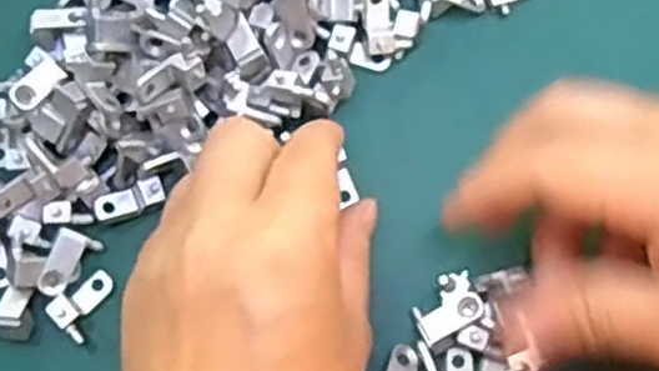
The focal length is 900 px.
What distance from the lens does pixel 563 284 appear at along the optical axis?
299 mm

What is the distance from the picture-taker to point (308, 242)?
0.810 ft

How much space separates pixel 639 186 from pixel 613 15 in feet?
0.375

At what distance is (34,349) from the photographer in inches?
12.00

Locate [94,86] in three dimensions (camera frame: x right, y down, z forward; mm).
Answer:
(-81, -34, 304)

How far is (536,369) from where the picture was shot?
29.8 centimetres

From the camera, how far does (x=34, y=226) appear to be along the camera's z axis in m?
0.306

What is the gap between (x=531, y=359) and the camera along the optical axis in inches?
11.77

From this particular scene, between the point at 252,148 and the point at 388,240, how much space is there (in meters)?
0.072

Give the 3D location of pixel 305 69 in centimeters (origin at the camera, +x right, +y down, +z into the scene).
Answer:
(-0.9, -4.1, 31.7)

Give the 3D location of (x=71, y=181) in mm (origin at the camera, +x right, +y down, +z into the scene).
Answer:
(-88, -1, 302)

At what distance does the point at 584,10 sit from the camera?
0.338m

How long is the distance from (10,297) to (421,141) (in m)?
0.154

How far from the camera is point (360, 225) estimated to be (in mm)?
303

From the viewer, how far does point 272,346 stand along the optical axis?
24.0cm

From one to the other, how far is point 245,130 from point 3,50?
0.114m

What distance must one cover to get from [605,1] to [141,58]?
0.559ft
